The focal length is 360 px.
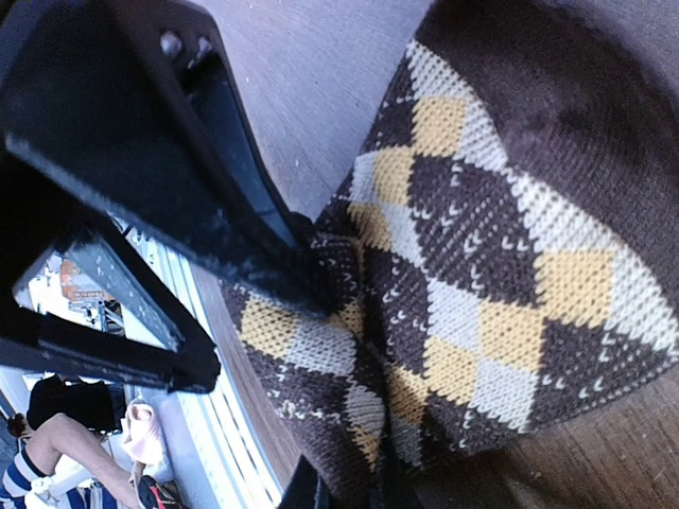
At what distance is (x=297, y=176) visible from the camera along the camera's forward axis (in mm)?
119

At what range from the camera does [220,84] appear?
2.97 inches

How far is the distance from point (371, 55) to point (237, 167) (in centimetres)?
4.8

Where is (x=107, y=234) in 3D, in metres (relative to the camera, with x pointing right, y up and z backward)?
(-0.066, 0.005, -0.085)

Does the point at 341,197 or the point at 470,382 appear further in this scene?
the point at 341,197

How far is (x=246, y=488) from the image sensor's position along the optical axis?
0.586 ft

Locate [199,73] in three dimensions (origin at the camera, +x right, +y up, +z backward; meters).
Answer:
(-0.035, 0.043, -0.074)

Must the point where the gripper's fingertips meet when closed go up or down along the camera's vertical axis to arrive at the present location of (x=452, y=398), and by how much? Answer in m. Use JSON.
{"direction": "up", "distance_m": 0.025}

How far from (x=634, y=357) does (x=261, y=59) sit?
6.35 inches

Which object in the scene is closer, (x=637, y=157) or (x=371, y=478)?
(x=637, y=157)

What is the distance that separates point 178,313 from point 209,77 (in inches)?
2.47

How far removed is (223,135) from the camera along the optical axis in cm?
7.8

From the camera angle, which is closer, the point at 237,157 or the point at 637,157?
the point at 637,157

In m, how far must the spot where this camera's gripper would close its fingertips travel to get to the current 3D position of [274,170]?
0.098

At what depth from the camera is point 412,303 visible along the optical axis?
7.2cm

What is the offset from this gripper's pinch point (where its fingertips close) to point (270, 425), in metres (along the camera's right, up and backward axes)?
(-0.035, -0.024, -0.055)

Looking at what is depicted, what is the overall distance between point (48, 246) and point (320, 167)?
0.265 ft

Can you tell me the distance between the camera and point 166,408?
0.350m

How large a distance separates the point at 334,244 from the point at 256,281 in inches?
0.96

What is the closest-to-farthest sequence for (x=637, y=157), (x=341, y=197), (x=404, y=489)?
(x=637, y=157) < (x=404, y=489) < (x=341, y=197)

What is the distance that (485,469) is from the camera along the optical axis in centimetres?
6.7

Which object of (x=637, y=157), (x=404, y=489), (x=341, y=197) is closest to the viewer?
(x=637, y=157)

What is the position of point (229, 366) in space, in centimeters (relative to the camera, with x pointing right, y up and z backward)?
(-6.1, -6.1, -17.9)

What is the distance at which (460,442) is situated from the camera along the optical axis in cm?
6.6

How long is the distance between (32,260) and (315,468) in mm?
80

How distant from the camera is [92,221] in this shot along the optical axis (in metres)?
0.084

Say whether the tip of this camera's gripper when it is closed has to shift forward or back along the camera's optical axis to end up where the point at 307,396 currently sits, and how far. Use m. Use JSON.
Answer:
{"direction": "back", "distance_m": 0.020}
